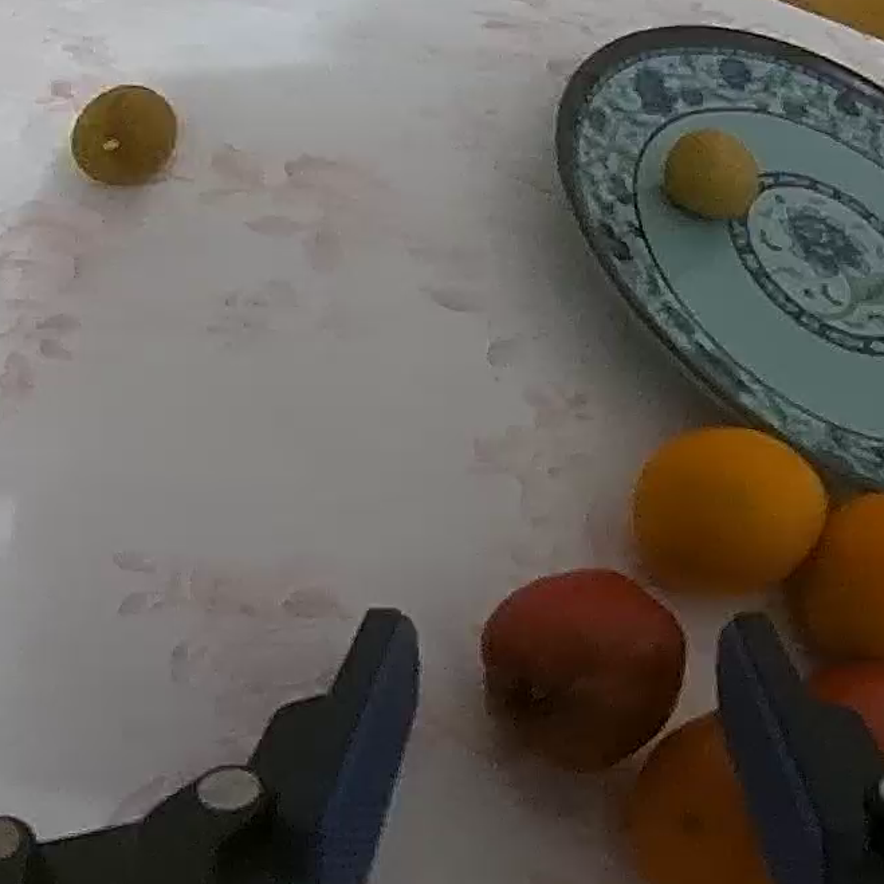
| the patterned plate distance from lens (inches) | 8.1 |
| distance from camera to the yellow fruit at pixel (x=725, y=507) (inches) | 5.5 |
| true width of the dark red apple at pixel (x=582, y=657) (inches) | 1.2 |
